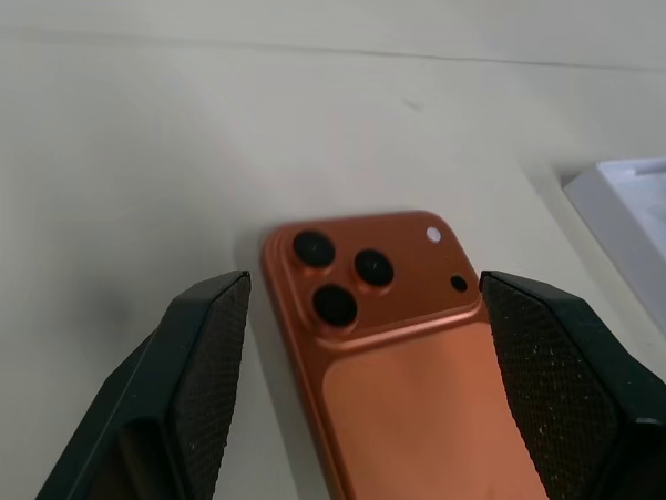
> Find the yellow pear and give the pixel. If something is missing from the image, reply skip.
skip
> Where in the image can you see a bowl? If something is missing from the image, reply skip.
skip
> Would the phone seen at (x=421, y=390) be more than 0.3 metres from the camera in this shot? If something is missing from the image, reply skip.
No
